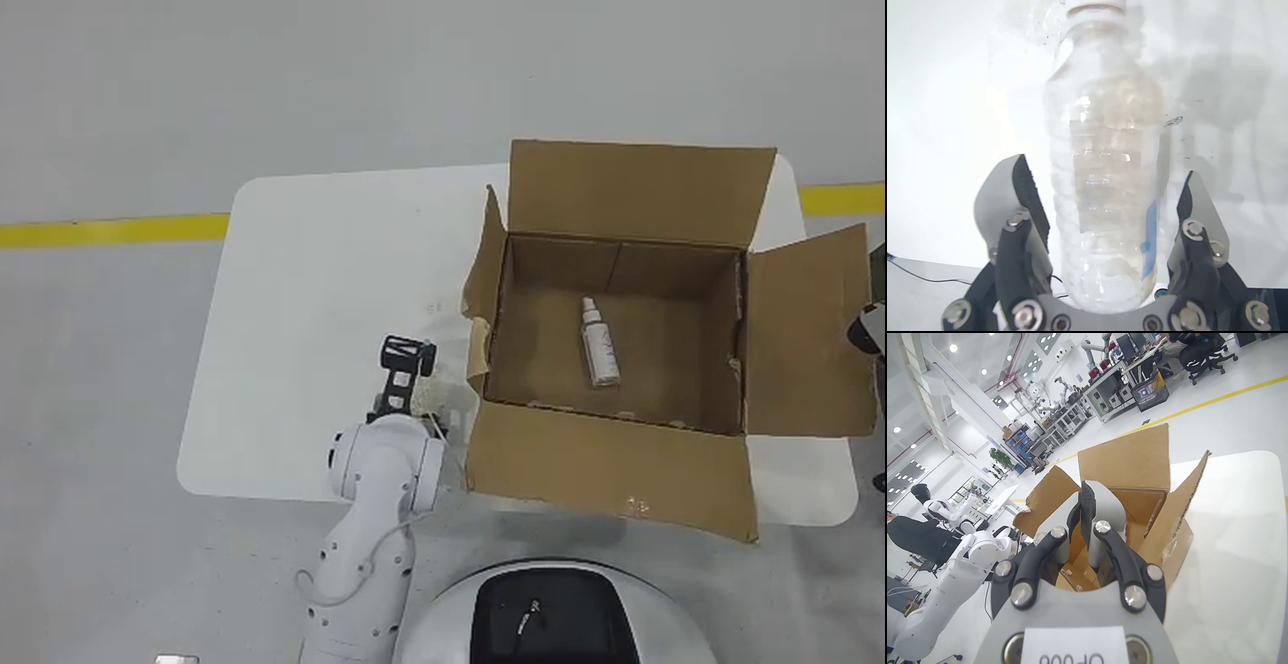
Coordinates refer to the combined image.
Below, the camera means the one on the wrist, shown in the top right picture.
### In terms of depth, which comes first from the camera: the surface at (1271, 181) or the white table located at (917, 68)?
The surface at (1271, 181).

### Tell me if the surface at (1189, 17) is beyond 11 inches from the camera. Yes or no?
No.

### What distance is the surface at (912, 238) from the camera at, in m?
~0.282 metres.

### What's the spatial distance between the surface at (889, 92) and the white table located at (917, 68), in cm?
~4.8 centimetres.

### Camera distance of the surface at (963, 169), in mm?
~211 millimetres.

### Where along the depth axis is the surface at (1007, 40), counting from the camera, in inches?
~6.1 inches.

